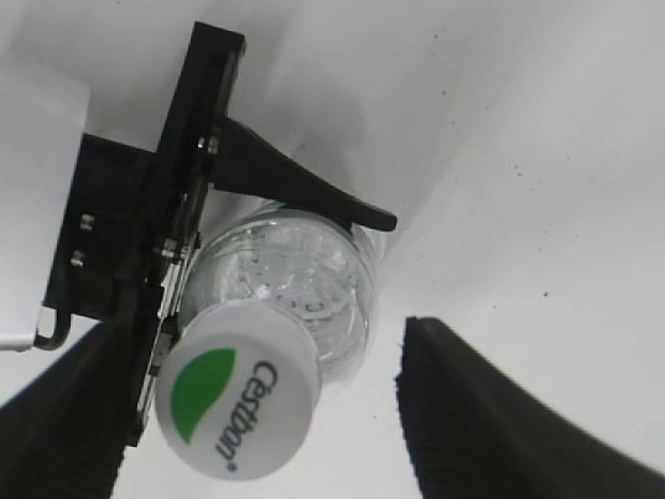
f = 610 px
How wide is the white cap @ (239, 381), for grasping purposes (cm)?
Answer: 3.3 centimeters
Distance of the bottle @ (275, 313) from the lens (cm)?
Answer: 13.8 centimeters
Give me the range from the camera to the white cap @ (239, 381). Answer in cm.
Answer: 12.5 centimeters
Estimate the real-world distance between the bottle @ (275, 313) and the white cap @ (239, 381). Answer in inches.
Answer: 0.8 inches
